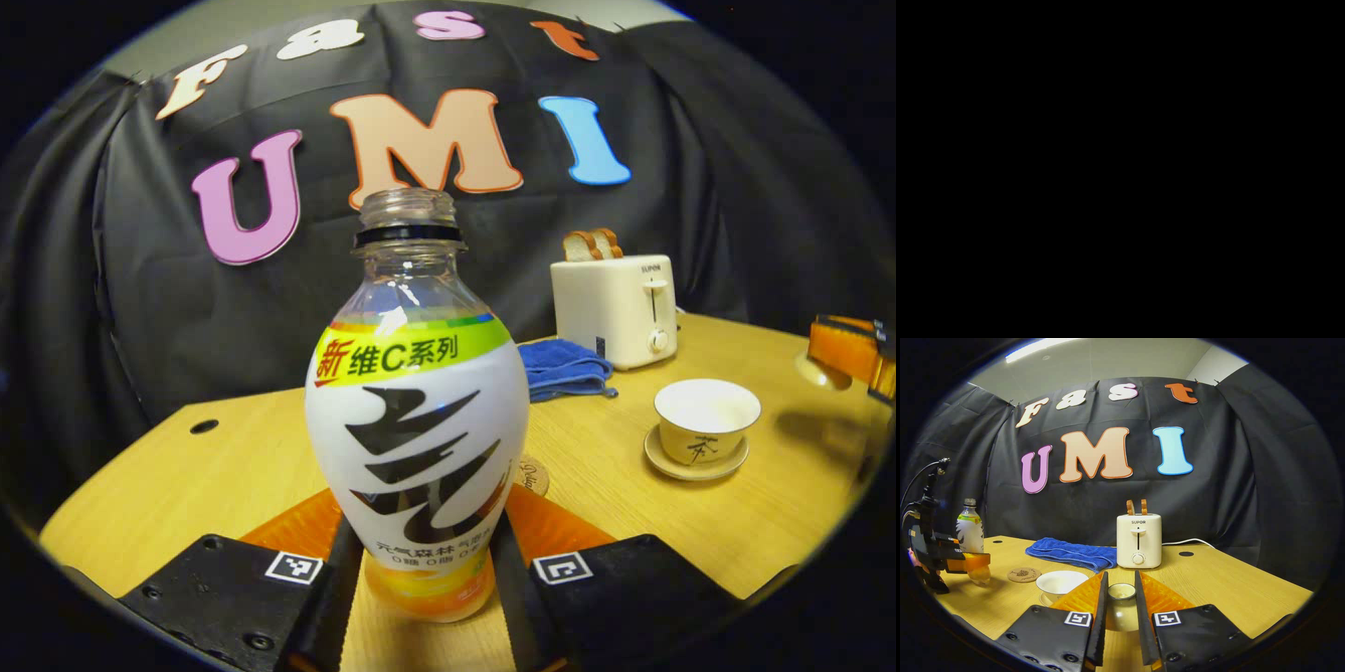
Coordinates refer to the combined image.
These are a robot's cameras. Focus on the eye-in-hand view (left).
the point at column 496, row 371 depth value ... 73 mm.
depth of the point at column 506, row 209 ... 659 mm.
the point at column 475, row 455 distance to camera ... 69 mm.
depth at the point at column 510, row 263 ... 696 mm.
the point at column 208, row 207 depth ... 557 mm.
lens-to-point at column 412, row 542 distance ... 74 mm.
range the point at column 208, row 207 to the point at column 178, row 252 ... 141 mm.
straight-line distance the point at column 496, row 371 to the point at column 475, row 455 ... 23 mm.
